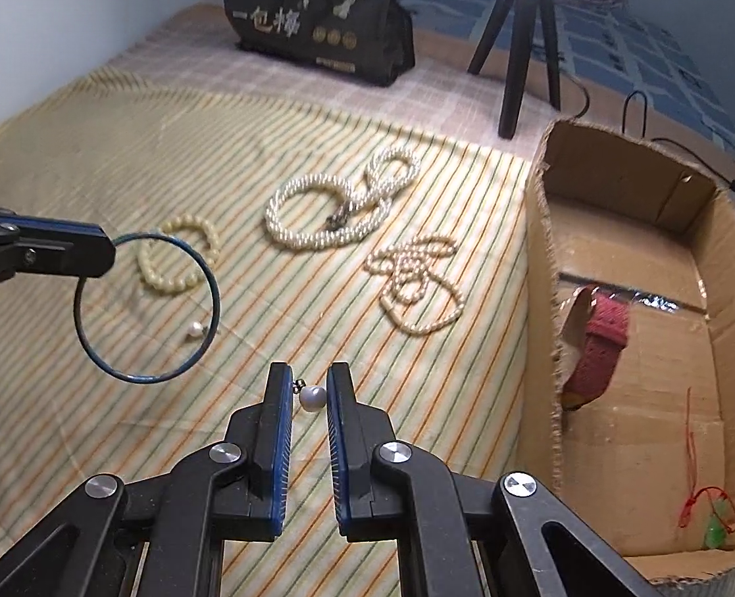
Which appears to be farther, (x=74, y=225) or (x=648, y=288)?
(x=648, y=288)

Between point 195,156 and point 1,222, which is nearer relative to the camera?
point 1,222

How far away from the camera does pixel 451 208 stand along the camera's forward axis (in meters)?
0.27

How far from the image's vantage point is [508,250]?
0.25 m

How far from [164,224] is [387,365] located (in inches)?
6.96

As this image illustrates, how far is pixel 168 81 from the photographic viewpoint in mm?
375

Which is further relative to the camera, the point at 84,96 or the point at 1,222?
the point at 84,96

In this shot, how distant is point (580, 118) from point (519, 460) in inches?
14.45

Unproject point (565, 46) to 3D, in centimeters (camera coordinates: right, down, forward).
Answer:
(36.9, -42.8, 55.1)

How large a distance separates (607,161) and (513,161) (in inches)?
3.12

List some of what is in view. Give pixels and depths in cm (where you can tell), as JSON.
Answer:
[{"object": "open cardboard box", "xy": [541, 294]}, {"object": "small pearl", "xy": [197, 331], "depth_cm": 20.5}, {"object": "pearl earring", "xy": [314, 397]}, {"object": "red strap", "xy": [601, 346], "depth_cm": 15.0}, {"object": "green charm", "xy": [715, 538]}]

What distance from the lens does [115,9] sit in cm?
39.1

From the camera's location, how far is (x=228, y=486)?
0.07m

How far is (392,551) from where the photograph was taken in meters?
0.15

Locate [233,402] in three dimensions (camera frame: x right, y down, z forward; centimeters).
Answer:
(-6.5, 5.3, 18.9)

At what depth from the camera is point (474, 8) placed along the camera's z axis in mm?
617

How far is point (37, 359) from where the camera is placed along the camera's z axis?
18.9cm

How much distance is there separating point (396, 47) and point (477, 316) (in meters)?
0.29
